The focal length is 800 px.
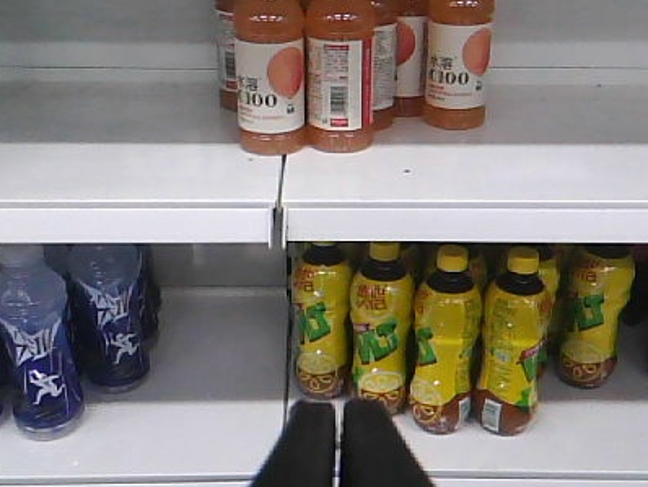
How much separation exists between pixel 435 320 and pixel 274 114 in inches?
9.90

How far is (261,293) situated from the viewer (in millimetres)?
1096

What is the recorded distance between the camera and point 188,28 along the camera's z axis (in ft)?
3.068

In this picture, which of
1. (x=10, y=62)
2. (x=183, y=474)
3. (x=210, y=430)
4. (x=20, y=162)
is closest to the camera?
(x=20, y=162)

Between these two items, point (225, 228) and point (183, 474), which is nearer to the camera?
point (225, 228)

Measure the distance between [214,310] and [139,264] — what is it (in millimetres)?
177

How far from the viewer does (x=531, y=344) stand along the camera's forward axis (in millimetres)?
787

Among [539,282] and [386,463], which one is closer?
[386,463]

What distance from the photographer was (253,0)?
701mm

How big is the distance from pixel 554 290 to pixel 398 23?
0.308 meters

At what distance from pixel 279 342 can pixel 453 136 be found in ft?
1.170

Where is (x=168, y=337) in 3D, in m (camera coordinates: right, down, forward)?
(-0.193, 0.118, 1.005)

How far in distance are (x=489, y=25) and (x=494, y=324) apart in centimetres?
29.1

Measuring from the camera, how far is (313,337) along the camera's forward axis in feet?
2.840

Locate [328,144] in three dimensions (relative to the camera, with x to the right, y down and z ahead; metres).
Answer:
(0.004, -0.093, 0.757)

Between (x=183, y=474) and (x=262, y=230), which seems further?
(x=183, y=474)

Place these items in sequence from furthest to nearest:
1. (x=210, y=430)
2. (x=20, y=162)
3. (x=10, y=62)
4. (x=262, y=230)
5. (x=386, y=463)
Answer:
(x=10, y=62) → (x=210, y=430) → (x=20, y=162) → (x=262, y=230) → (x=386, y=463)

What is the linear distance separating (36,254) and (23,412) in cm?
17.4

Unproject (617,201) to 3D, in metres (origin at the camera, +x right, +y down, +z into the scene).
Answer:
(0.241, -0.035, 0.661)

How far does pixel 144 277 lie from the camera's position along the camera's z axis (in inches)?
36.93

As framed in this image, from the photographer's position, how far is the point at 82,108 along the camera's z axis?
2.846 feet

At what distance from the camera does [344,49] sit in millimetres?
714

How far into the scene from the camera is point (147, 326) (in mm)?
961
